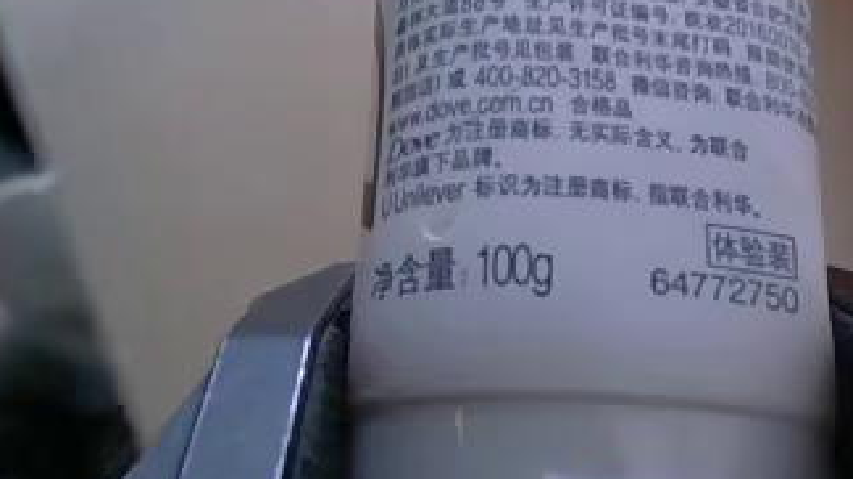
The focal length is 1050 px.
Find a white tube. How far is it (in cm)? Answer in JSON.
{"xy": [593, 322], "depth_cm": 7.1}
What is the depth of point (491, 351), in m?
0.071
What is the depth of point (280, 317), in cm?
8.0
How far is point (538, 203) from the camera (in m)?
0.074
